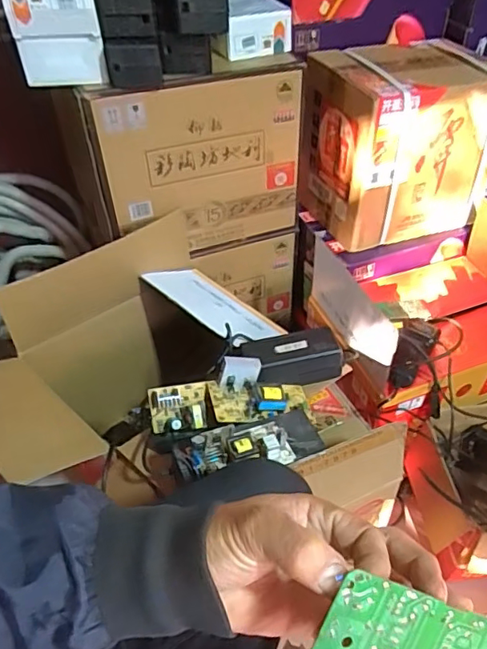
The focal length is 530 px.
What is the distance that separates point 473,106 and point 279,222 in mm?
408

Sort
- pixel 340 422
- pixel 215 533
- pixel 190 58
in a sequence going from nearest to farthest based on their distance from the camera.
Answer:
pixel 215 533, pixel 340 422, pixel 190 58

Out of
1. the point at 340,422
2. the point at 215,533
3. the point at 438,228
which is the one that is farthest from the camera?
the point at 438,228

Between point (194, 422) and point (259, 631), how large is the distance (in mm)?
468

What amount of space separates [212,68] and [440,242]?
21.52 inches

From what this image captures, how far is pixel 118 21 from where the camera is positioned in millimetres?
857

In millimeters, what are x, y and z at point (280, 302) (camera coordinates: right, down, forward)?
(93, -43, 1291)

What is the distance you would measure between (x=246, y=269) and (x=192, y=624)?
0.94 meters

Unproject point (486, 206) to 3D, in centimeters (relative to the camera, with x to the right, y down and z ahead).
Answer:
(48.1, -22.5, 105.6)

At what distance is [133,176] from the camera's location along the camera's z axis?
97.6 centimetres

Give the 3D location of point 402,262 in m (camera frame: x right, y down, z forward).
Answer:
(0.327, -0.119, 1.094)

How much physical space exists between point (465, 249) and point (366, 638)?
3.360 feet

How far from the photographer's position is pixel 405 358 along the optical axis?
2.811 ft

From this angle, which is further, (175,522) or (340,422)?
(340,422)

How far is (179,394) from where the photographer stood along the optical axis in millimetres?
769

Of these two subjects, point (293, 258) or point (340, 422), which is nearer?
point (340, 422)

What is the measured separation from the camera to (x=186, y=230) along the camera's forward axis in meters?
1.07

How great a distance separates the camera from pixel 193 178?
1.02m

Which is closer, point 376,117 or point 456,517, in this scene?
point 456,517

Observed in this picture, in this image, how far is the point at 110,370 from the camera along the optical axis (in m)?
1.11

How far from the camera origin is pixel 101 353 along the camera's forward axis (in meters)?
1.08

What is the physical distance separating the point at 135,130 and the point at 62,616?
2.620ft

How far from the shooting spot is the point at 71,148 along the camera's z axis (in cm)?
130.4
